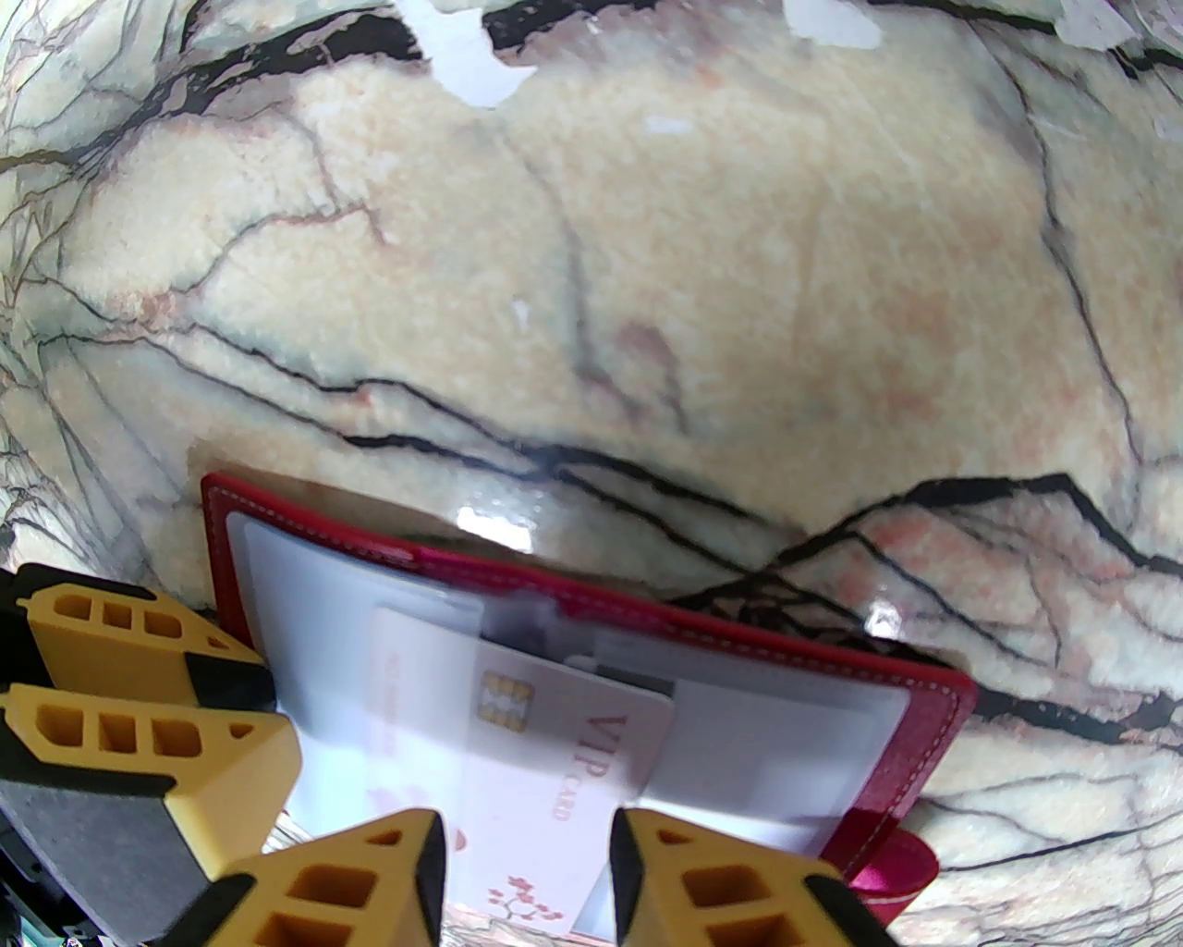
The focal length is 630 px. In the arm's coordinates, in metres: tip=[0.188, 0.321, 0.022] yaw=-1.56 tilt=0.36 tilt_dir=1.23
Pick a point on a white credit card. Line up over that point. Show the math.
White credit card: pixel (565, 744)
Spot straight below the gripper: (568, 742)
Offset right in the picture ≈ -0.001 m
Offset up in the picture ≈ 0.000 m
Picture right, in the arm's axes = (cos(yaw), sin(yaw)) = (cos(-1.56), sin(-1.56)) = (0.011, -1.000)
Picture up, in the arm's axes = (-sin(yaw), cos(yaw)) = (1.000, 0.011)
Move = offset right * picture right + offset up * picture up = -0.001 * (0.011, -1.000) + 0.000 * (1.000, 0.011) = (0.000, 0.001) m
Target = tip + move = (0.188, 0.321) + (0.000, 0.001) = (0.188, 0.322) m
Length of the move = sqrt(0.000^2 + 0.001^2) = 0.001 m
Already lined up (within 0.02 m)? 0.001 < 0.02, so yes
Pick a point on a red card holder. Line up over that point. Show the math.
Red card holder: pixel (889, 866)
Spot straight below the gripper: (568, 742)
Offset right in the picture ≈ 0.070 m
Offset up in the picture ≈ -0.029 m
Picture right, in the arm's axes = (cos(yaw), sin(yaw)) = (cos(-1.56), sin(-1.56)) = (0.011, -1.000)
Picture up, in the arm's axes = (-sin(yaw), cos(yaw)) = (1.000, 0.011)
Move = offset right * picture right + offset up * picture up = 0.070 * (0.011, -1.000) + (-0.029) * (1.000, 0.011) = (-0.028, -0.070) m
Target = tip + move = (0.188, 0.321) + (-0.028, -0.070) = (0.160, 0.251) m
Length of the move = sqrt((-0.028)^2 + (-0.070)^2) = 0.075 m
Already lined up (within 0.02 m)? 0.075 >= 0.02, so no
